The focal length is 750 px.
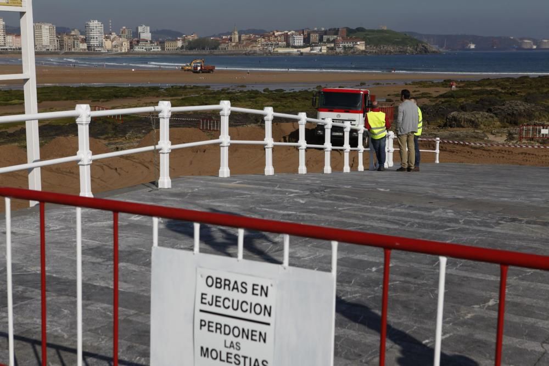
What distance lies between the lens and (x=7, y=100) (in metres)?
59.1

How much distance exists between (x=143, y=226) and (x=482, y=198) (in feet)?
17.6

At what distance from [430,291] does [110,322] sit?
102 inches

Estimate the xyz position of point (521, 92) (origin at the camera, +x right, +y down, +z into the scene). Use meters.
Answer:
(24.71, -9.05, 74.81)

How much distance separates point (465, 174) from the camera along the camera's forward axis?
58.6 feet

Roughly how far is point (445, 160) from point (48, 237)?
24.6 m

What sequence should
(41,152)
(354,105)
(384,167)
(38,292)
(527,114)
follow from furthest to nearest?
(527,114) → (354,105) → (41,152) → (384,167) → (38,292)

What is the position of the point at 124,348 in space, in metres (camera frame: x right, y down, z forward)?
(-0.99, 1.09, 4.95)

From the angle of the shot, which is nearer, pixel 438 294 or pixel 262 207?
pixel 438 294

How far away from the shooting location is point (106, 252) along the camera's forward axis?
7.25 meters

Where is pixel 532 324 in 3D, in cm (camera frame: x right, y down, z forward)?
(188, 103, 546)

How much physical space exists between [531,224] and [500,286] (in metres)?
6.38

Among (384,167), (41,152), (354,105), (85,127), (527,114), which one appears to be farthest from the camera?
(527,114)

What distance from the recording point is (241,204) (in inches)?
391

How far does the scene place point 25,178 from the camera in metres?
18.8

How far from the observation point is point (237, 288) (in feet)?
11.1

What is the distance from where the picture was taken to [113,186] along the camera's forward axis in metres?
18.8

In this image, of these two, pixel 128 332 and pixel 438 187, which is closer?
pixel 128 332

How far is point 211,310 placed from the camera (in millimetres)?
3479

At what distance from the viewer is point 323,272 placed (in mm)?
3201

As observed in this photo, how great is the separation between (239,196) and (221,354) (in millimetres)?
7134

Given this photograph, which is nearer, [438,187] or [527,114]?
[438,187]

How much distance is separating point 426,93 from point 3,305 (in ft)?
235
